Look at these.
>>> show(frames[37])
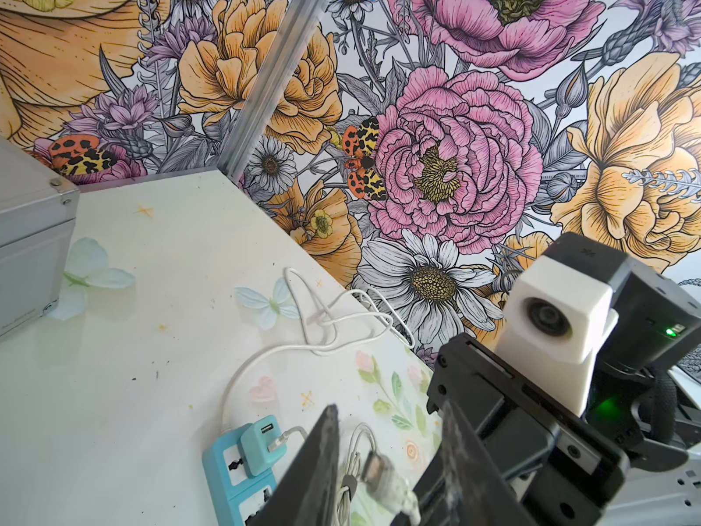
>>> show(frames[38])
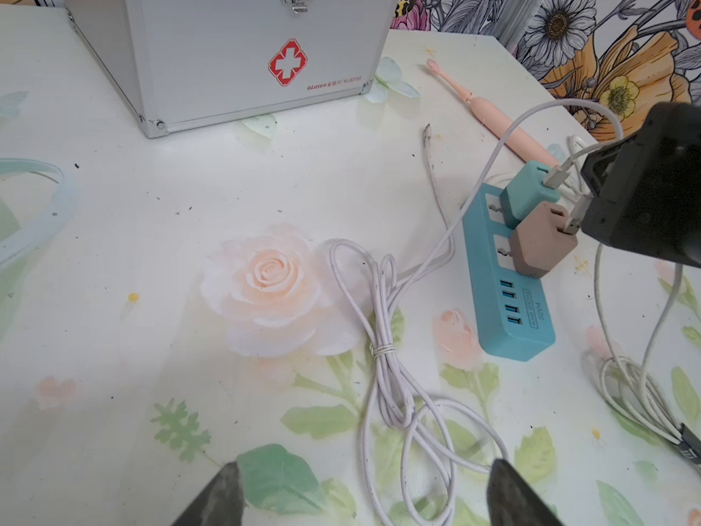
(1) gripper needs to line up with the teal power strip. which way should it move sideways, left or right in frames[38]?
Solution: right
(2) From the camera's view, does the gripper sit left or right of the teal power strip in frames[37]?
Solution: right
